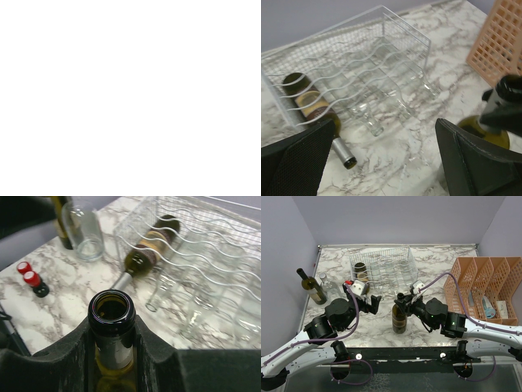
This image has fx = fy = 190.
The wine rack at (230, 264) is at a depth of 512 mm.
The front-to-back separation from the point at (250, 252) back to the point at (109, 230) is 95 mm.
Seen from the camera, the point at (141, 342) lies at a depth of 91 mm.
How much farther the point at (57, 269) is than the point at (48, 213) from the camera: 419 mm.
